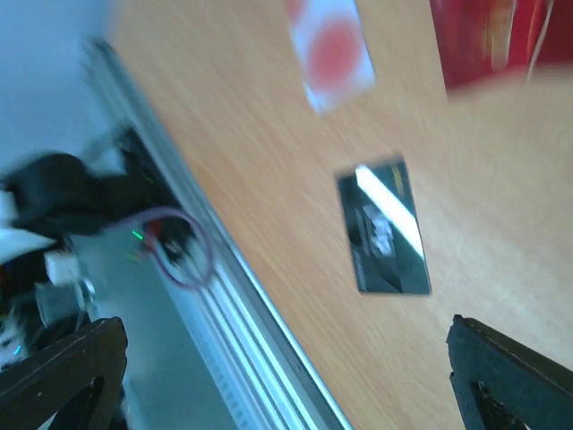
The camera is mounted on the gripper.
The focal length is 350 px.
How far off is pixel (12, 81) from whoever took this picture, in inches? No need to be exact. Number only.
22

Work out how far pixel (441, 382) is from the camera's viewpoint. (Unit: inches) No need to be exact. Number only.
8

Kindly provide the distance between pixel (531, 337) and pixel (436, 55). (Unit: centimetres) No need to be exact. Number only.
15

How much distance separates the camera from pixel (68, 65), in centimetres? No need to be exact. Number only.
59

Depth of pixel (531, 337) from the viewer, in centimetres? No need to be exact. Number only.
17

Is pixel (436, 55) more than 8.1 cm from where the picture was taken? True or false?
true

